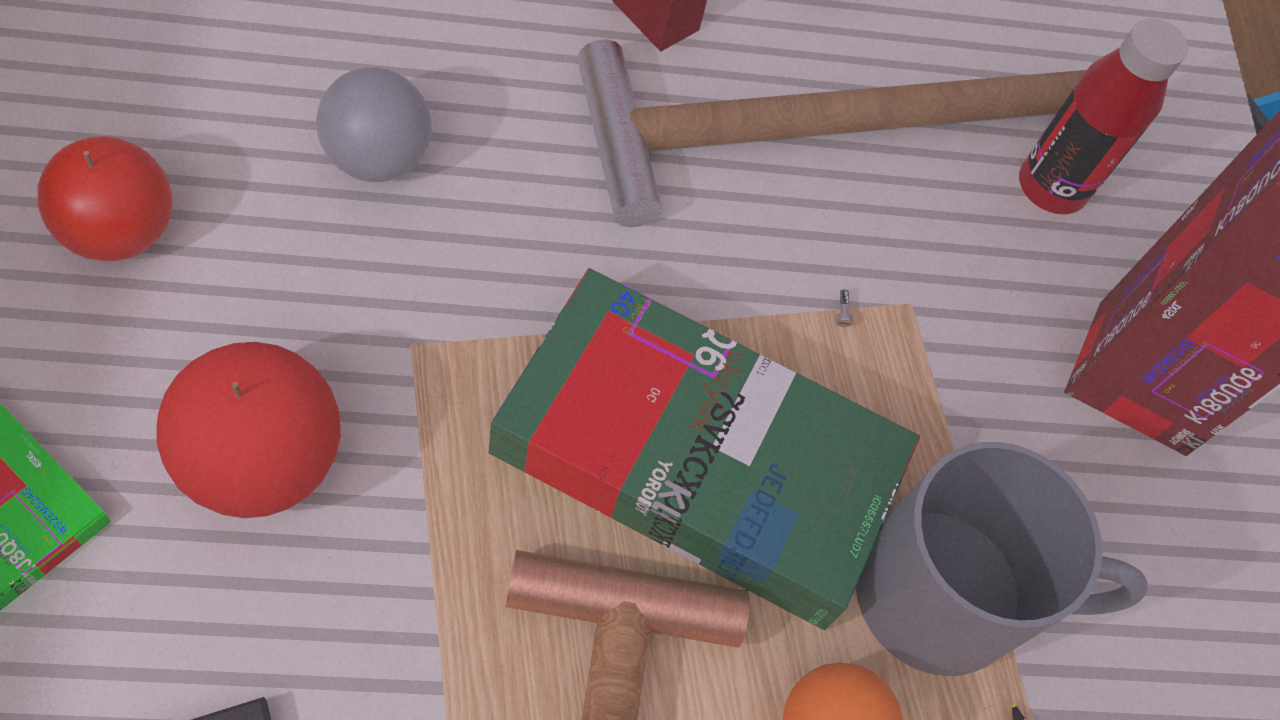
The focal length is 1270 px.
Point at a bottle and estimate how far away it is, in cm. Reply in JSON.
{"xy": [1102, 118], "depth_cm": 66.9}
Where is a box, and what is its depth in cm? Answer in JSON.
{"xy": [705, 447], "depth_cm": 60.1}
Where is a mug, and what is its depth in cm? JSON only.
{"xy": [991, 557], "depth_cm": 63.3}
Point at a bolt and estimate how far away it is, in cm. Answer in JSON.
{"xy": [844, 310], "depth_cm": 68.4}
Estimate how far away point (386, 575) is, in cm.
59.2
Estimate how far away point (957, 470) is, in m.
0.585
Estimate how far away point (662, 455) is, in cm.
59.6
